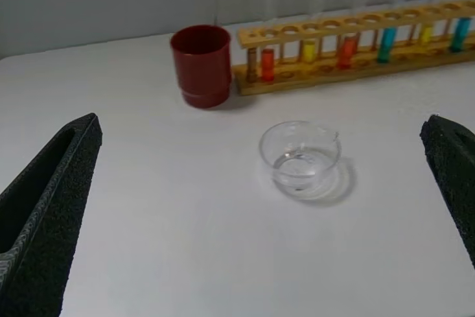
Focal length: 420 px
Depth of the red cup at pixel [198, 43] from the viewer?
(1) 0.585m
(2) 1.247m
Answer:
(1) 0.585m
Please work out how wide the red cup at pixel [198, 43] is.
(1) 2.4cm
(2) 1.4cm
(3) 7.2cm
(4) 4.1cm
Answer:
(3) 7.2cm
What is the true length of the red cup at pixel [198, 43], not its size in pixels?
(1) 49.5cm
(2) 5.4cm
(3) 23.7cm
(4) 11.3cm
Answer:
(4) 11.3cm
